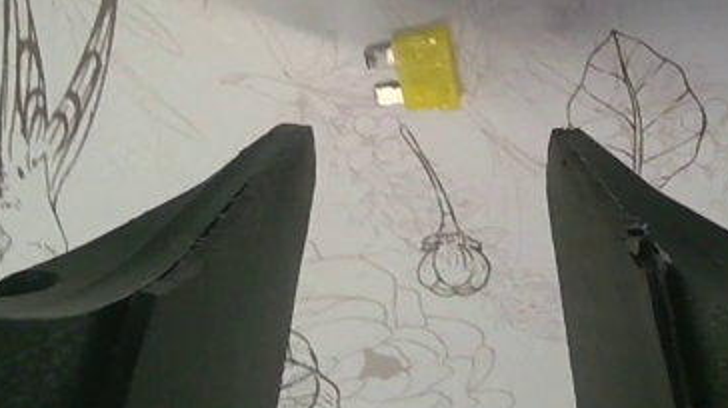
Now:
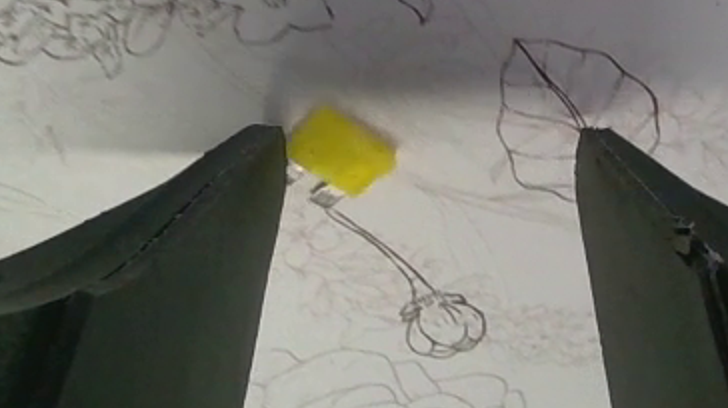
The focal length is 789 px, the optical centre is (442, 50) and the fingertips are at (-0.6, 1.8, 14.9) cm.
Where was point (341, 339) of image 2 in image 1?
[363, 248]
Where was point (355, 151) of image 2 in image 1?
[448, 80]
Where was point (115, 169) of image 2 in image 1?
[243, 28]
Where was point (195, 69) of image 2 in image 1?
out of view
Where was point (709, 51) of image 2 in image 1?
out of view
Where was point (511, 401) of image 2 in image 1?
[481, 355]
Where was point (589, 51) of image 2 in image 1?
[668, 60]
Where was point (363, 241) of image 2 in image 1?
[418, 164]
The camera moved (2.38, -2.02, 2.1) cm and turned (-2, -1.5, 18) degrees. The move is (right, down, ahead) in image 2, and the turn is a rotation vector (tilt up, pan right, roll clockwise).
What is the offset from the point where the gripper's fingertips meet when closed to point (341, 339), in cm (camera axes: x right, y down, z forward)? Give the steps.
In image 1: (363, 248)
Lens distortion: small
With the camera's turn undone = (363, 248) rotated by (2, 1.5, -18) degrees = (444, 230)
Parallax in y = 230 - 339 = -109 px
Pixels from centre = 230 - 50 = 180 px
Depth = (focal length · move down - pixels from centre · move ahead) / parallax = (789 · (-2.02) - 180 · 2.1) / (-109) = (-1593.78 - 378) / (-109) = -1971.78 / (-109) = 18.1 cm
Right of the camera = (x - centre x) · depth / focal length = (341 - 442) · 18.1 / 789 = -2.3 cm
Down from the camera = (y - centre y) · depth / focal length = (339 - 50) · 18.1 / 789 = 6.6 cm
Offset = (right, down, depth) - fingertips = (-2.3, 6.6, 18.1) - (-0.6, 1.8, 14.9) = (-1.7, 4.8, 3.2) cm
Between the fingers? no
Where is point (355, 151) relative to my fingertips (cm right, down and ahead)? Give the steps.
In image 1: (448, 80)
Lens distortion: small
With the camera's turn undone = (448, 80) rotated by (2, 1.5, -18) degrees = (473, 46)
Parallax in x = 473 - 355 = 118 px
Pixels from centre = 473 - 442 = 31 px
Depth = (focal length · move right - pixels from centre · move ahead) / parallax = (789 · 2.38 - 31 · 2.1) / 118 = (1877.82 - 65.1) / 118 = 1812.72 / 118 = 15.4 cm
Right of the camera = (x - centre x) · depth / focal length = (355 - 442) · 15.4 / 789 = -1.7 cm
Down from the camera = (y - centre y) · depth / focal length = (151 - 50) · 15.4 / 789 = 2.0 cm
Offset = (right, down, depth) - fingertips = (-1.7, 2.0, 15.4) - (-0.6, 1.8, 14.9) = (-1.1, 0.2, 0.5) cm
Between the fingers? yes
